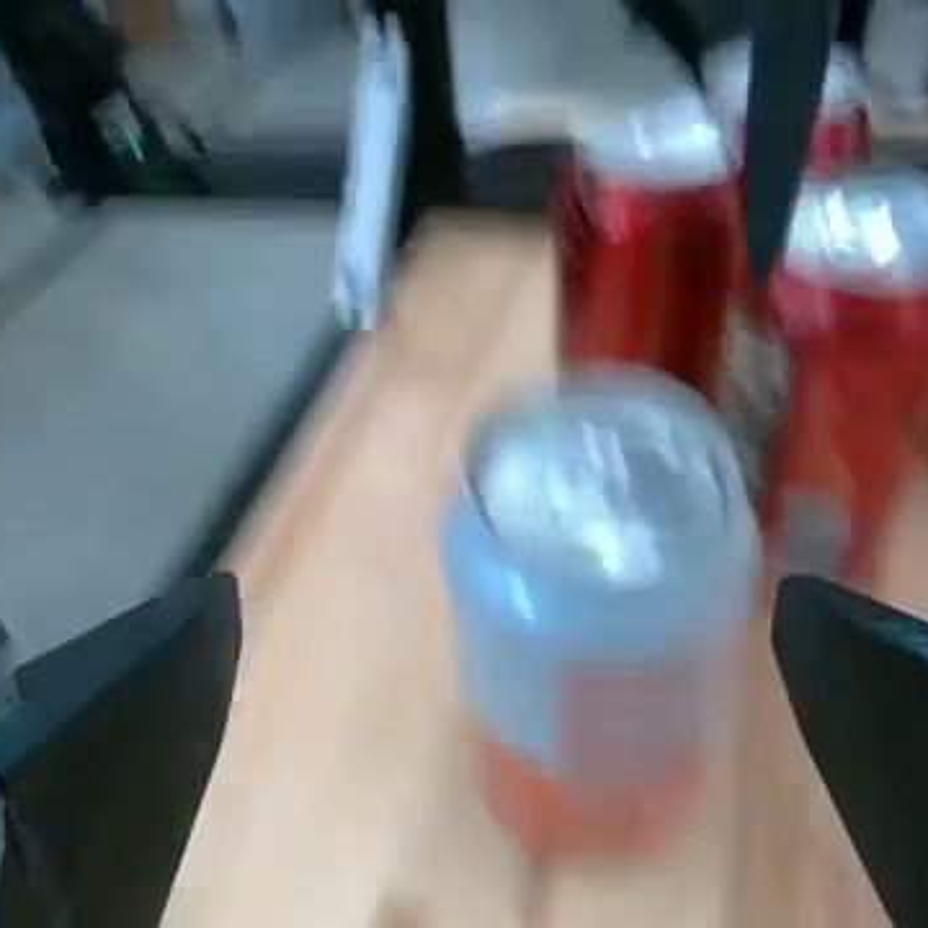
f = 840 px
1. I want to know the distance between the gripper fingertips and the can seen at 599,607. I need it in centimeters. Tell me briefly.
Distance from the claw tips to the can seen at 599,607 is estimated at 4.4cm.
